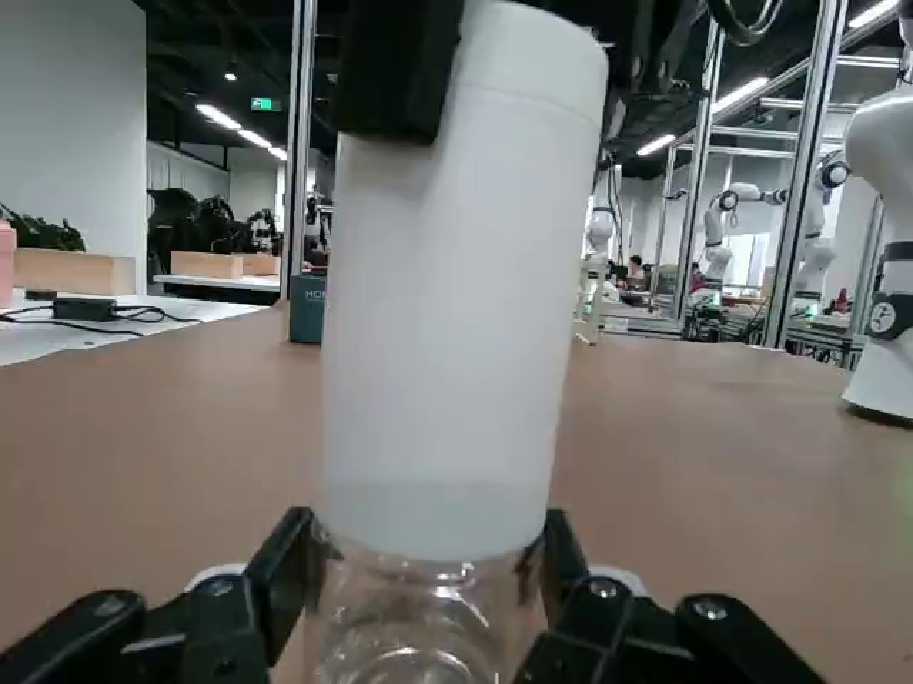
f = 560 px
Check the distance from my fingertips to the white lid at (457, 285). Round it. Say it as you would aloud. Eight centimetres.
